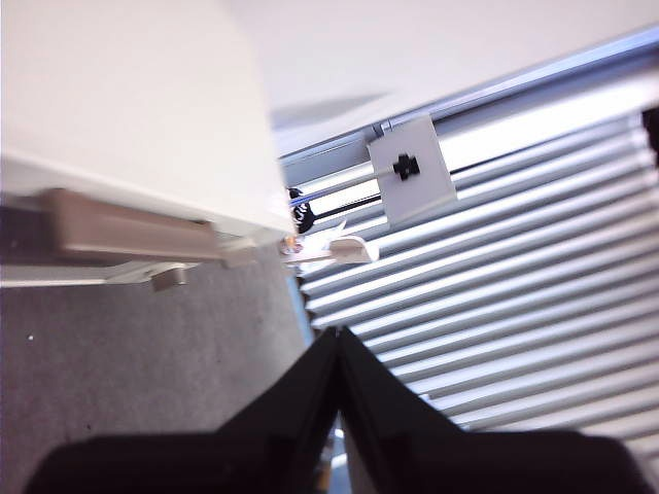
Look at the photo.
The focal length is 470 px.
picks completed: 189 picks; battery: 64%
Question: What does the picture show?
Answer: A tilted wrist-camera view shows a dark gripper at the bottom, a blurry white surface at the upper left, a grey floor and bright horizontal slats on the right.

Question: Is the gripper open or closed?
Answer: The gripper looks closed, with its dark fingers meeting at the tip.

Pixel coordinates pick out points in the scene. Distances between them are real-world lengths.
Question: What distance separates the spot at <186, 404> from the spot at <79, 256>?
Answer: 0.399 meters

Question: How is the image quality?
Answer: The image is soft and blurry in places, with very bright, washed-out areas.

Question: Which one's further back, the point at <124, 230> or the spot at <186, 404>?
Answer: The spot at <186, 404> is more distant.

Question: Depth reading at the spot at <619, 269>?
Answer: The spot at <619, 269> sits about 2.261 meters away.

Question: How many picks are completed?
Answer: 189 picks have been completed.

